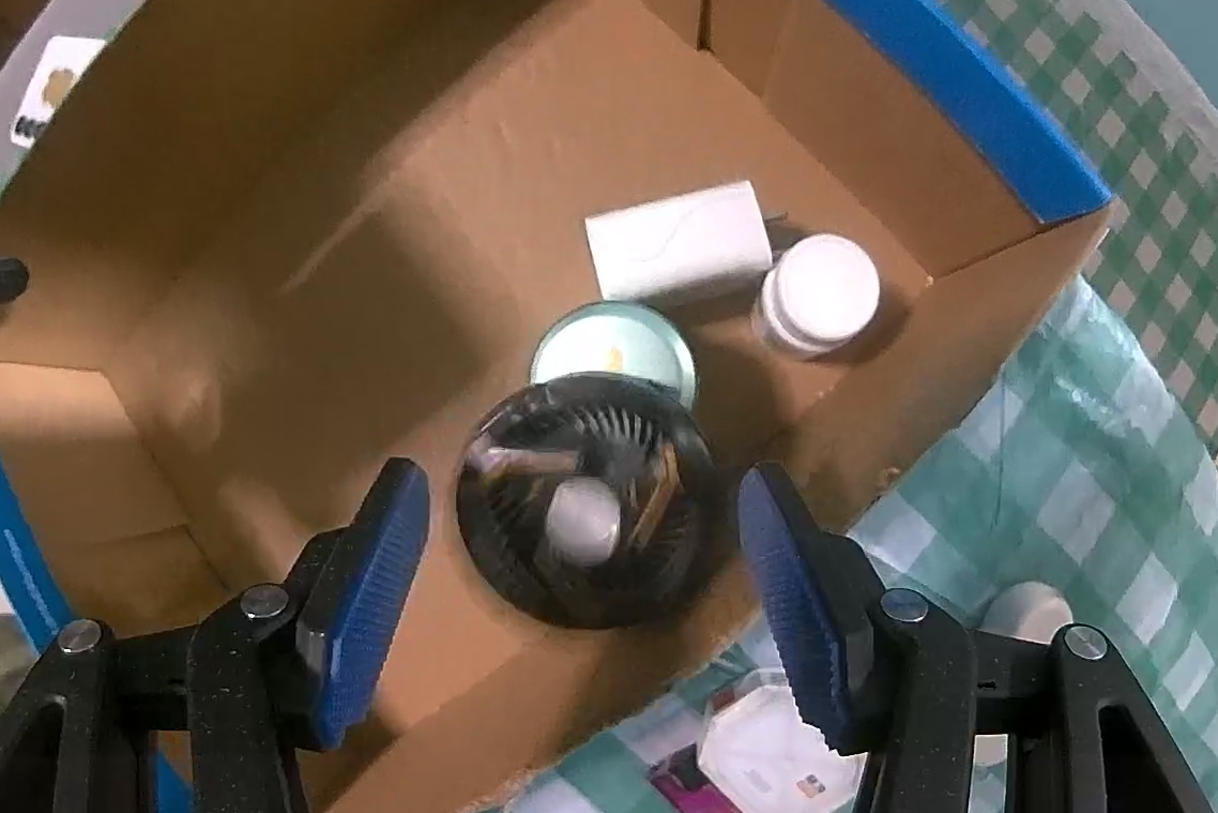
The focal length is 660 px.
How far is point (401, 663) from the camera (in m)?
0.23
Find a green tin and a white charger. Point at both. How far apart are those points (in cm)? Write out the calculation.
Green tin: at (613, 350), depth ~ 16.6 cm
White charger: at (676, 243), depth ~ 18.3 cm
Difference across the image ~ 3.4 cm
Depth difference = 18.3 - 16.6 = 1.7 cm
Total distance = sqrt(difference across the image**2 + depth difference**2) = sqrt(3.4**2 + 1.7**2) = 3.8 cm
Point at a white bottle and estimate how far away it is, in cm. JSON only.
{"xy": [819, 281], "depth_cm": 16.7}
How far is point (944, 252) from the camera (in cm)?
19.3
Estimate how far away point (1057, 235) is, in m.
0.13
